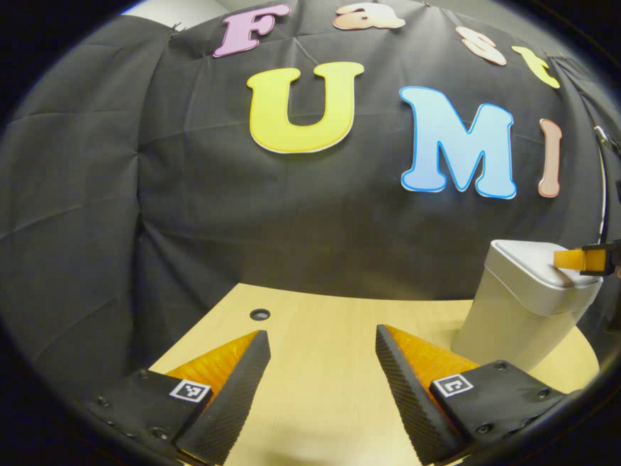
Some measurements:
Relative to the wooden table near (318, 397), point (364, 131) is further back by 20.7 centimeters.
From the viewpoint of this photo, point (285, 374) is 40.5 centimeters away.
In this image, the depth of point (456, 117) is roughly 46.9 centimeters.
In camera coordinates, point (295, 174) has a depth of 61.1 centimeters.
